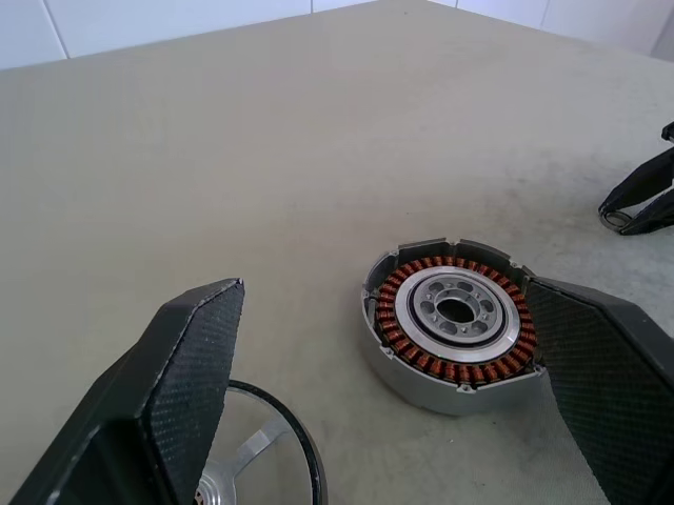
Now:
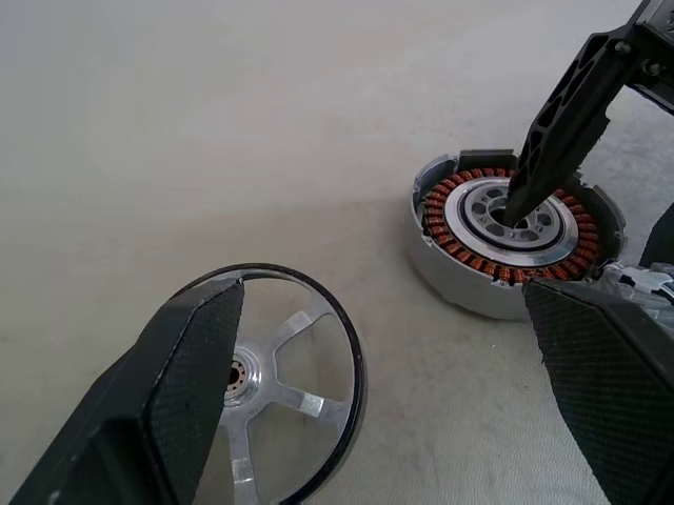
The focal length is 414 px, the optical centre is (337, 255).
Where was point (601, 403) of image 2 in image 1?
on the gripper
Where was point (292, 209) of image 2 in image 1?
[254, 303]
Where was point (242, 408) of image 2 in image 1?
out of view
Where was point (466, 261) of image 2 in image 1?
[420, 358]
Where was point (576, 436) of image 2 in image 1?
on the gripper
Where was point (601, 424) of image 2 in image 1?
on the gripper
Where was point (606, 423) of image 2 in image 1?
on the gripper
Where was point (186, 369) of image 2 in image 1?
on the gripper
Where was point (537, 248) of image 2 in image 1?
[485, 342]
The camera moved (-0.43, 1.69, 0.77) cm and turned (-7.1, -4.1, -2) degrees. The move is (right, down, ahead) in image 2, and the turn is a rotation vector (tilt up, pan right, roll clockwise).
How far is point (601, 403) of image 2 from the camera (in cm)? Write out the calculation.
In image 1: it moves with the camera, so can't triangulate
Estimated depth: about 6.7 cm
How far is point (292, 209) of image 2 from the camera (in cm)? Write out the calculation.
In image 1: (254, 303)
Lens distortion: small
Without the rotation = (254, 303) rotated by (7.1, 4.1, 2) degrees = (284, 249)
Disparity in y = 249 - 209 = 40 px
Pixels from centre = 249 - 255 = -6 px
Depth = (focal length * move down - pixels from centre * move ahead) / disparity = (414 * 1.69 - (-6) * 0.77) / 40 = (699.66 - (-4.62)) / 40 = 704.28 / 40 = 17.6 cm
